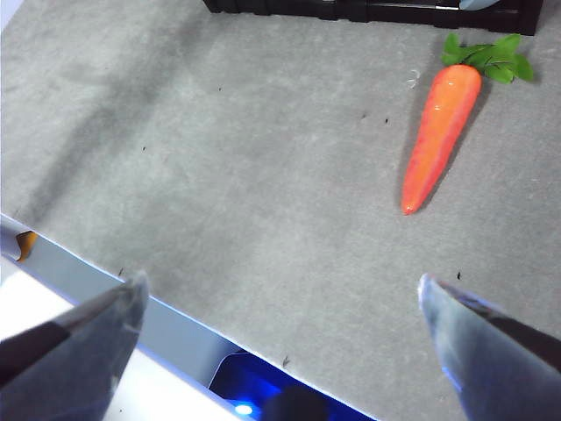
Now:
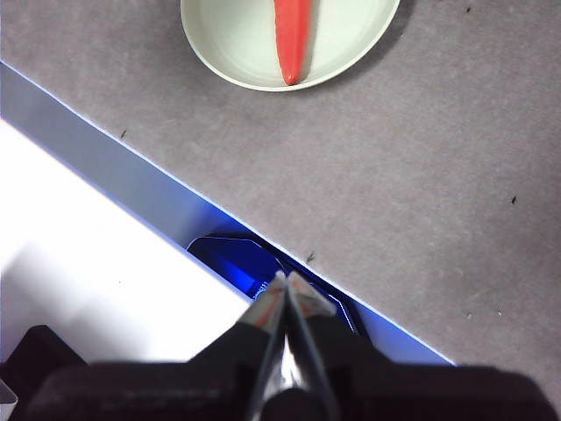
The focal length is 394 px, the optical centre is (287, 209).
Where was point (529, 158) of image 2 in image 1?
[464, 234]
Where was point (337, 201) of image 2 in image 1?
[302, 301]
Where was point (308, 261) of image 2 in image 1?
[285, 365]
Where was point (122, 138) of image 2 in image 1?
[120, 275]
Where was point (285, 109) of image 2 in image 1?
[250, 226]
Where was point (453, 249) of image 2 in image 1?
[414, 332]
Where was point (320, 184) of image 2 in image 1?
[286, 288]
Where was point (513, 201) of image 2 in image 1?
[458, 276]
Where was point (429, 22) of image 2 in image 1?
[355, 136]
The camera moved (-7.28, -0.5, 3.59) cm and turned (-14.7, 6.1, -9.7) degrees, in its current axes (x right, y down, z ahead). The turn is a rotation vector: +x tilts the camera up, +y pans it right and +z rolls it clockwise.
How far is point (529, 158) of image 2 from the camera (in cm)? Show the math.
Same point in image 1: (464, 234)
Lens distortion: small
Corrected for the turn = (464, 234) rotated by (14.7, -6.1, 9.7) degrees = (419, 159)
Shift in x = 419 − 529 = -110 px
Pixels from centre = 419 − 287 = 132 px
Depth = (focal length × move right − pixels from centre × move ahead) ÷ shift = (394 × (-7.28) − 132 × 3.59) ÷ (-110) = (-2868.32 − 473.88) ÷ (-110) = -3342.2 ÷ (-110) = 30.4 cm
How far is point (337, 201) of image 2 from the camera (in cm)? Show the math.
Same point in image 1: (302, 301)
Lens distortion: small
Corrected for the turn = (302, 301) rotated by (14.7, -6.1, 9.7) degrees = (253, 196)
Shift in x = 253 − 337 = -84 px
Pixels from centre = 253 − 287 = -34 px
Depth = (focal length × move right − pixels from centre × move ahead) ÷ shift = (394 × (-7.28) − (-34) × 3.59) ÷ (-84) = (-2868.32 − (-122.06)) ÷ (-84) = -2746.26 ÷ (-84) = 32.7 cm
